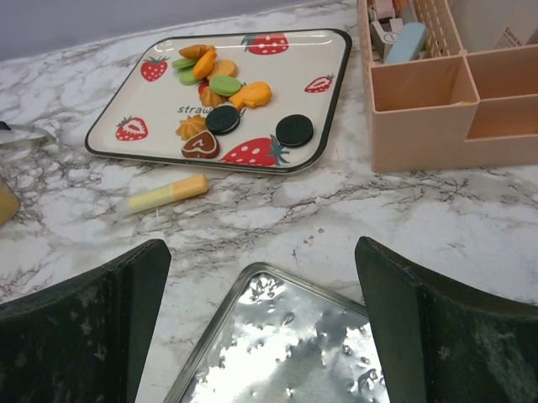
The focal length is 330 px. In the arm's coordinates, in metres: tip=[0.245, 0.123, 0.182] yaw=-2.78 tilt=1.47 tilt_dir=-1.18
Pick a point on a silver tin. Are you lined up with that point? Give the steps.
Silver tin: pixel (284, 339)
Spot straight below the gripper: (312, 331)
Offset right in the image ~ -0.025 m
Offset up in the image ~ -0.006 m
Image right, in the arm's axes = (cos(yaw), sin(yaw)) = (cos(-2.78), sin(-2.78)) = (-0.935, -0.354)
Image up, in the arm's axes = (-sin(yaw), cos(yaw)) = (0.354, -0.935)
Move = offset right * image right + offset up * image up = -0.025 * (-0.935, -0.354) + (-0.006) * (0.354, -0.935) = (0.021, 0.014) m
New position = tip + move = (0.245, 0.123) + (0.021, 0.014) = (0.266, 0.137) m
Distance to move = sqrt(0.021**2 + 0.014**2) = 0.025 m
Lined up (within 0.02 m)? 0.025 >= 0.02, so no
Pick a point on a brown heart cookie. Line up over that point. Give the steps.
Brown heart cookie: pixel (203, 146)
Spot straight below the gripper: (312, 331)
Offset right in the image ~ -0.120 m
Offset up in the image ~ 0.226 m
Image right, in the arm's axes = (cos(yaw), sin(yaw)) = (cos(-2.78), sin(-2.78)) = (-0.935, -0.354)
Image up, in the arm's axes = (-sin(yaw), cos(yaw)) = (0.354, -0.935)
Move = offset right * image right + offset up * image up = -0.120 * (-0.935, -0.354) + 0.226 * (0.354, -0.935) = (0.192, -0.169) m
New position = tip + move = (0.245, 0.123) + (0.192, -0.169) = (0.437, -0.046) m
Distance to move = sqrt(0.192**2 + (-0.169)**2) = 0.256 m
Lined up to begin with (within 0.02 m)? 0.256 >= 0.02, so no
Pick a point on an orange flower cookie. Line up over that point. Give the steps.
Orange flower cookie: pixel (193, 125)
Spot straight below the gripper: (312, 331)
Offset right in the image ~ -0.138 m
Offset up in the image ~ 0.267 m
Image right, in the arm's axes = (cos(yaw), sin(yaw)) = (cos(-2.78), sin(-2.78)) = (-0.935, -0.354)
Image up, in the arm's axes = (-sin(yaw), cos(yaw)) = (0.354, -0.935)
Move = offset right * image right + offset up * image up = -0.138 * (-0.935, -0.354) + 0.267 * (0.354, -0.935) = (0.224, -0.201) m
New position = tip + move = (0.245, 0.123) + (0.224, -0.201) = (0.469, -0.078) m
Distance to move = sqrt(0.224**2 + (-0.201)**2) = 0.301 m
Lined up to begin with (within 0.02 m)? 0.301 >= 0.02, so no
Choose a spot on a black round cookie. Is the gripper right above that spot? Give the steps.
Black round cookie: pixel (296, 128)
Spot straight below the gripper: (312, 331)
Offset right in the image ~ 0.000 m
Offset up in the image ~ 0.229 m
Image right, in the arm's axes = (cos(yaw), sin(yaw)) = (cos(-2.78), sin(-2.78)) = (-0.935, -0.354)
Image up, in the arm's axes = (-sin(yaw), cos(yaw)) = (0.354, -0.935)
Move = offset right * image right + offset up * image up = 0.000 * (-0.935, -0.354) + 0.229 * (0.354, -0.935) = (0.081, -0.214) m
New position = tip + move = (0.245, 0.123) + (0.081, -0.214) = (0.326, -0.091) m
Distance to move = sqrt(0.081**2 + (-0.214)**2) = 0.229 m
Lined up (within 0.02 m)? 0.229 >= 0.02, so no
